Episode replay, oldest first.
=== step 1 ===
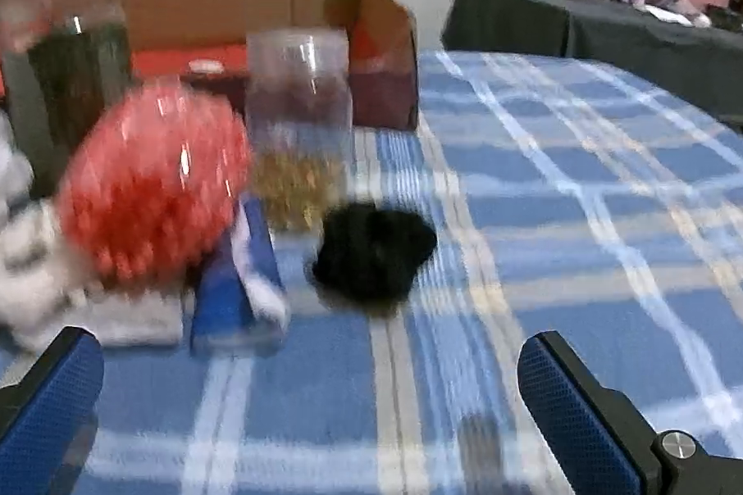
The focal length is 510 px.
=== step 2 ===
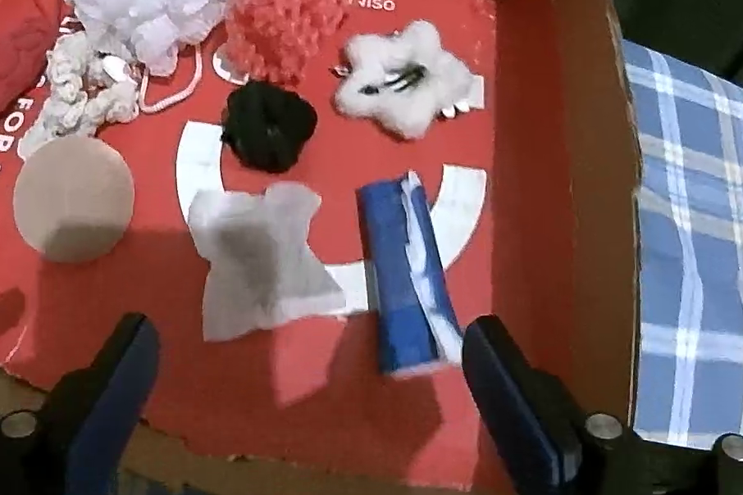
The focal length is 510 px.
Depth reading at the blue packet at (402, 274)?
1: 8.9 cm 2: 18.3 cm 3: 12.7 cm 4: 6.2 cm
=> 2
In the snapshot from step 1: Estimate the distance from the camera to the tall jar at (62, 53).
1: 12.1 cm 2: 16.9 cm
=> 2
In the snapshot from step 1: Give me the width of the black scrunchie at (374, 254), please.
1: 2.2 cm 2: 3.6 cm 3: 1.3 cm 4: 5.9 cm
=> 2
